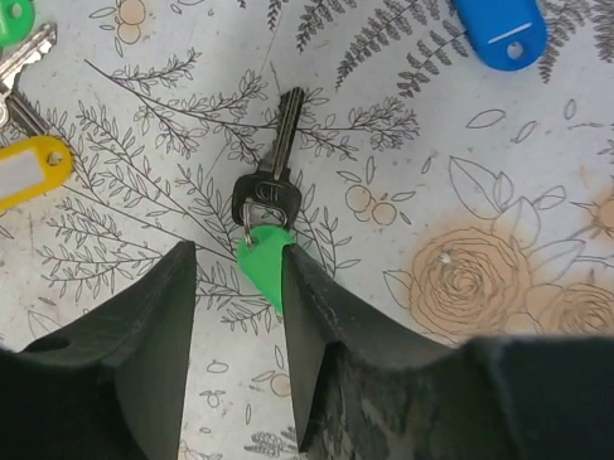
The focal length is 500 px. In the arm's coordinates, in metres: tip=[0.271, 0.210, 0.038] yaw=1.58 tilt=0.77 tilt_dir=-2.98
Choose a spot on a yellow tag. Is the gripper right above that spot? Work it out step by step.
Yellow tag: at (22, 172)
Where the gripper would land: (251, 235)
Offset right in the image ≈ -0.084 m
Offset up in the image ≈ 0.023 m
Image right, in the arm's axes = (cos(yaw), sin(yaw)) = (cos(1.58), sin(1.58)) = (-0.009, 1.000)
Image up, in the arm's axes = (-sin(yaw), cos(yaw)) = (-1.000, -0.009)
Move = offset right × image right + offset up × image up = -0.084 × (-0.009, 1.000) + 0.023 × (-1.000, -0.009) = (-0.022, -0.084) m
Goal = tip + move = (0.271, 0.210) + (-0.022, -0.084) = (0.249, 0.126) m
Distance to move = √((-0.022)² + (-0.084)²) = 0.087 m
Lined up (within 0.02 m)? 0.087 ≥ 0.02, so no
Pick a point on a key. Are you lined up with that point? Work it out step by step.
Key: at (267, 188)
Where the gripper would land: (251, 235)
Offset right in the image ≈ 0.005 m
Offset up in the image ≈ 0.017 m
Image right, in the arm's axes = (cos(yaw), sin(yaw)) = (cos(1.58), sin(1.58)) = (-0.009, 1.000)
Image up, in the arm's axes = (-sin(yaw), cos(yaw)) = (-1.000, -0.009)
Move = offset right × image right + offset up × image up = 0.005 × (-0.009, 1.000) + 0.017 × (-1.000, -0.009) = (-0.017, 0.005) m
Goal = tip + move = (0.271, 0.210) + (-0.017, 0.005) = (0.254, 0.215) m
Distance to move = √((-0.017)² + 0.005²) = 0.018 m
Lined up (within 0.02 m)? 0.018 < 0.02, so yes
